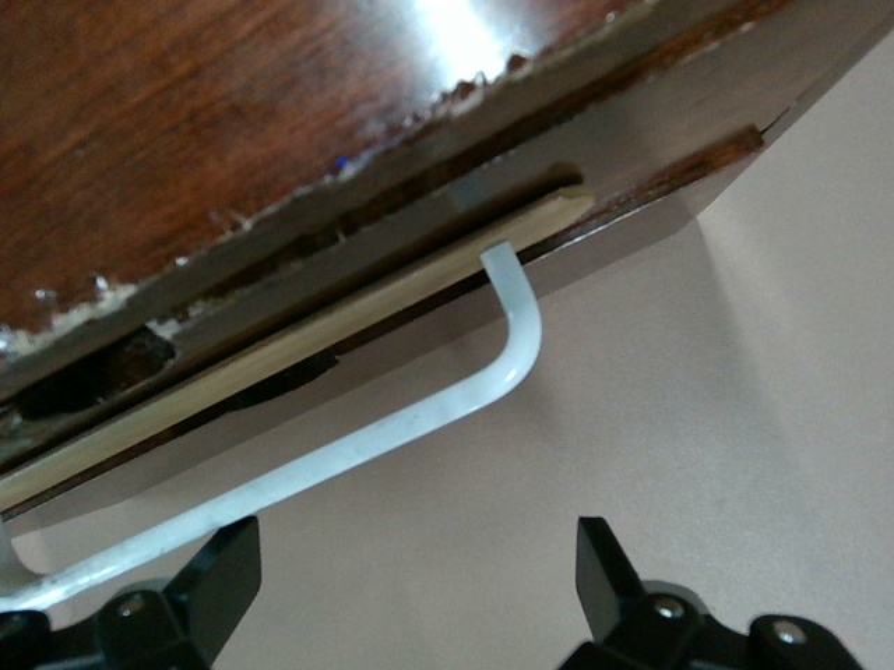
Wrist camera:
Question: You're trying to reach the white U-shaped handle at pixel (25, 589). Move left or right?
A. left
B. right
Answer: A

